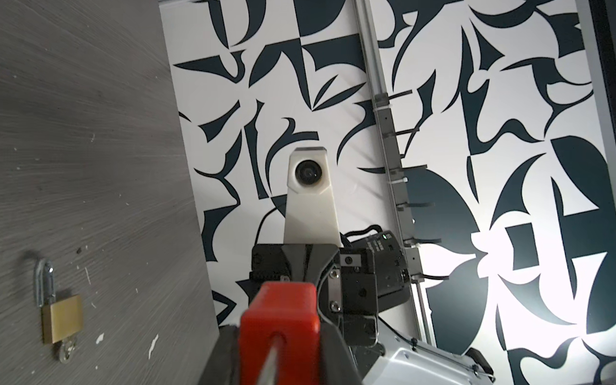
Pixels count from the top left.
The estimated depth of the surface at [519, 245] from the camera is 31.6 in.
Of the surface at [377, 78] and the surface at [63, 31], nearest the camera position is the surface at [63, 31].
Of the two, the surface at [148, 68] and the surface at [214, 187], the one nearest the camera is the surface at [148, 68].
